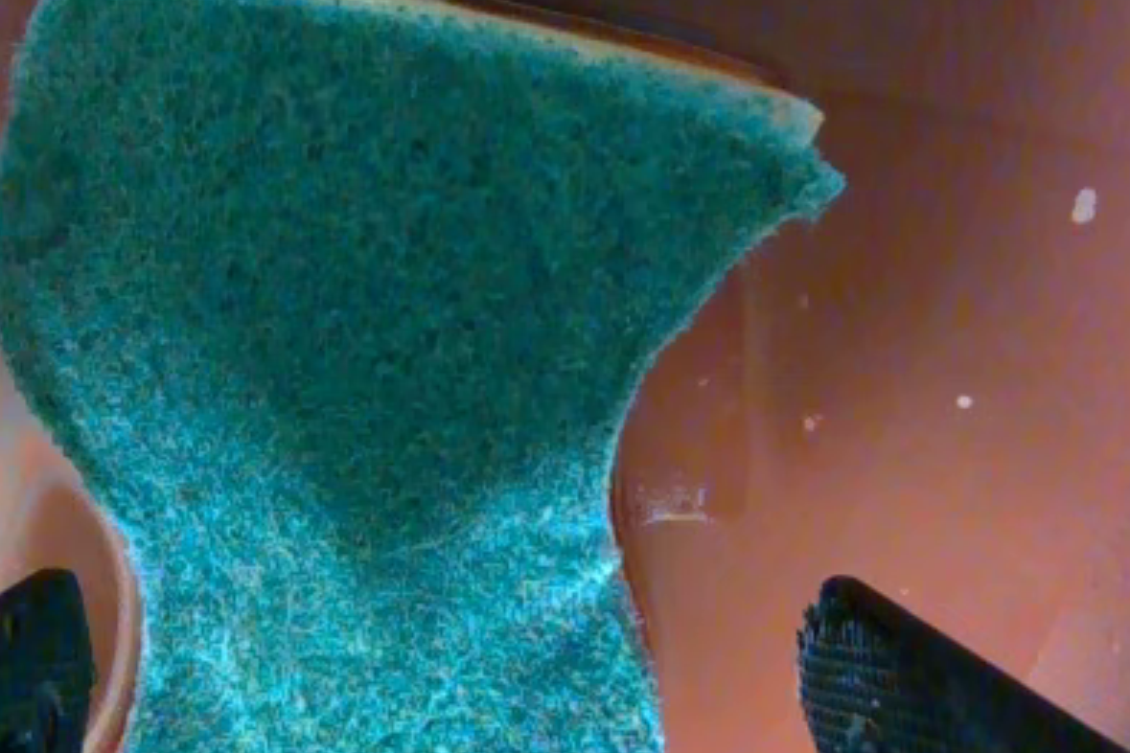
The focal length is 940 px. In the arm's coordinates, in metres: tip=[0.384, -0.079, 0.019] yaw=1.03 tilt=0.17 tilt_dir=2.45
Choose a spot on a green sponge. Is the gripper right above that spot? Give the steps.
Green sponge: at (386, 354)
Going straight down, the gripper lands at: (437, 593)
Offset right in the picture ~ -0.006 m
Offset up in the picture ~ 0.027 m
Picture right, in the arm's axes = (cos(yaw), sin(yaw)) = (cos(1.03), sin(1.03)) = (0.515, 0.857)
Picture up, in the arm's axes = (-sin(yaw), cos(yaw)) = (-0.857, 0.515)
Move = offset right * picture right + offset up * picture up = -0.006 * (0.515, 0.857) + 0.027 * (-0.857, 0.515) = (-0.026, 0.009) m
Goal = tip + move = (0.384, -0.079) + (-0.026, 0.009) = (0.358, -0.070) m
Length of the move = sqrt((-0.026)**2 + 0.009**2) = 0.028 m
Lined up (within 0.02 m)? 0.028 >= 0.02, so no
